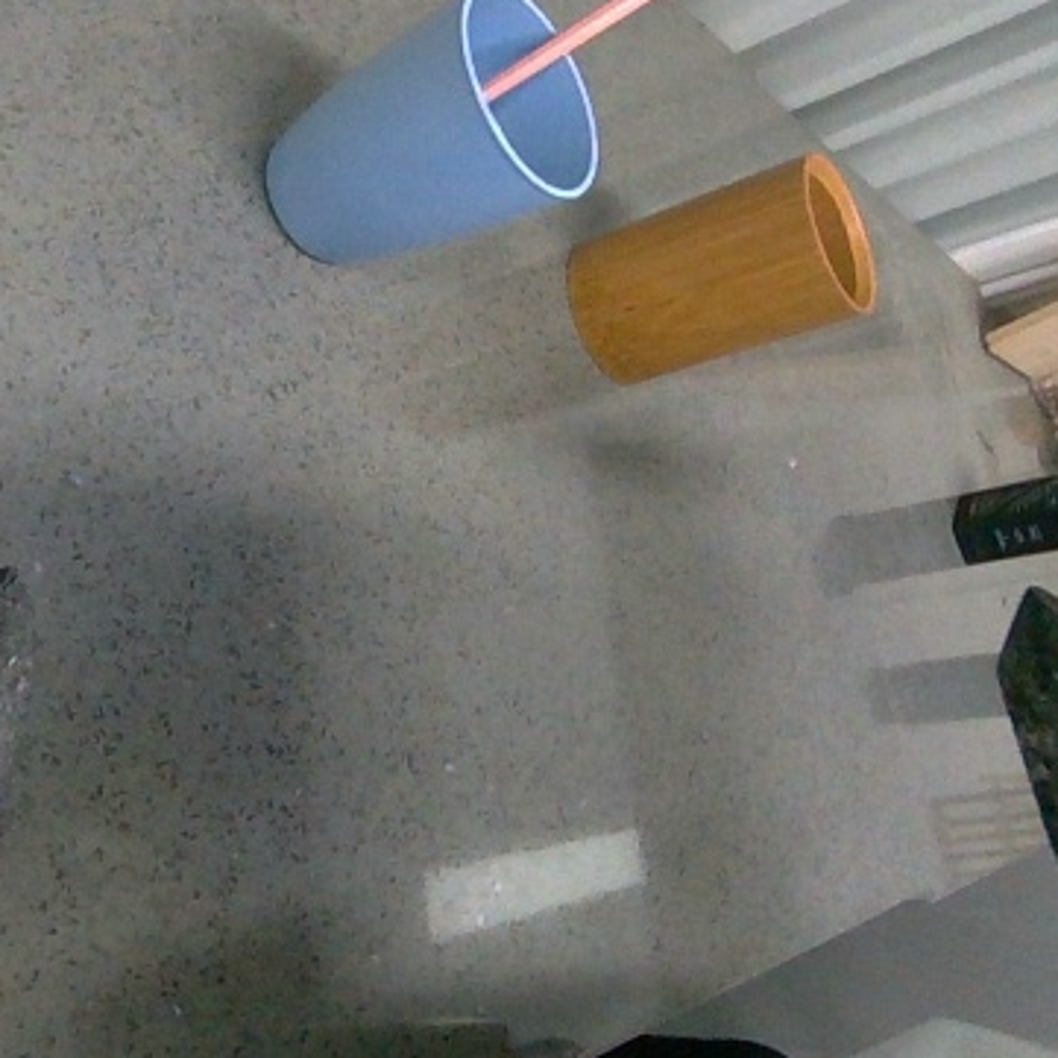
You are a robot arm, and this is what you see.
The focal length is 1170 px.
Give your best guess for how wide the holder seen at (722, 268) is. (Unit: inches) That'd be about 3.0 in.
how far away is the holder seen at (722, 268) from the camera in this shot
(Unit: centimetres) Approximately 54.1 cm.
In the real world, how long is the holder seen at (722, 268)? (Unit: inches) Around 5.9 in long.
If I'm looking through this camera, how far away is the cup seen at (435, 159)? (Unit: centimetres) I'd estimate 37.2 cm.
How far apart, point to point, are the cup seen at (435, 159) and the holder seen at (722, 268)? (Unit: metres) Straight line: 0.221 m.
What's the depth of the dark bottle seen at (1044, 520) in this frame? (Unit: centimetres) Estimated at 94.6 cm.
